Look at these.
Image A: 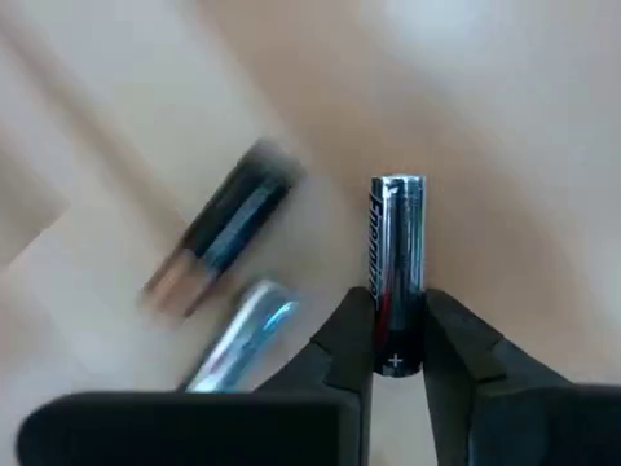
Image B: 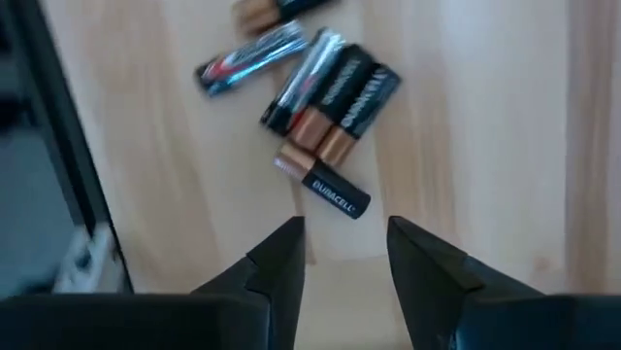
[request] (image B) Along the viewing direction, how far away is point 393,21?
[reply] Approximately 5.5 inches
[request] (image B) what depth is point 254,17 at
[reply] Approximately 5.2 inches
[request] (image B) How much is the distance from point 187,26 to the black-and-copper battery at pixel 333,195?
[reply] Approximately 4.0 inches
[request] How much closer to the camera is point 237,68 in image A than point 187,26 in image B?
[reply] 1.4 inches
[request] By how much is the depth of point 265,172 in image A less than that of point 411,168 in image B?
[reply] 2.1 inches
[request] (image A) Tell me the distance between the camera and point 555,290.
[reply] Approximately 4.3 inches
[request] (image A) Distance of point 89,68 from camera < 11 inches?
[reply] Yes
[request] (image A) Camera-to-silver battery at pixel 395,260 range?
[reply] Approximately 3.6 inches
